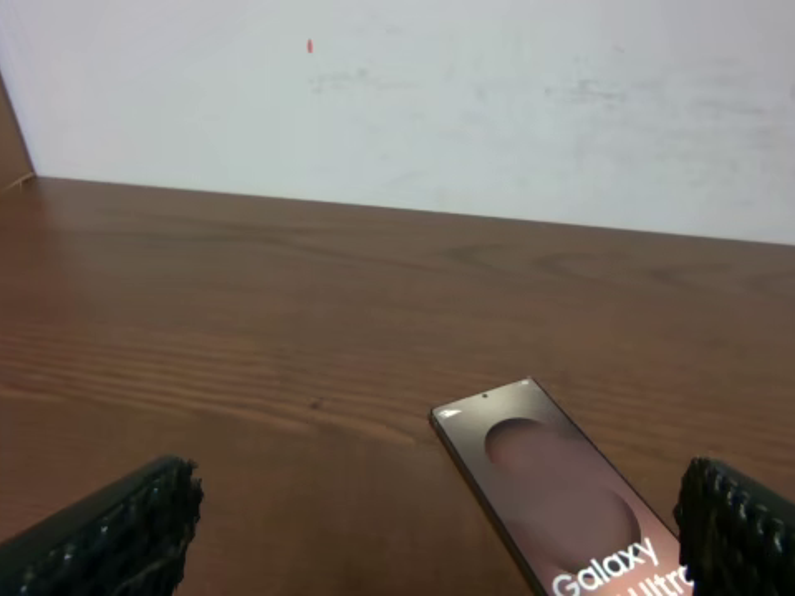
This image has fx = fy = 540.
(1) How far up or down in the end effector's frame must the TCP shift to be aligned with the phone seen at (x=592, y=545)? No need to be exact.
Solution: You'd move 0.15 meters down.
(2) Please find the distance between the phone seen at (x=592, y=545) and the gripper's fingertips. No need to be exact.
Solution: 0.20 meters, roughly.
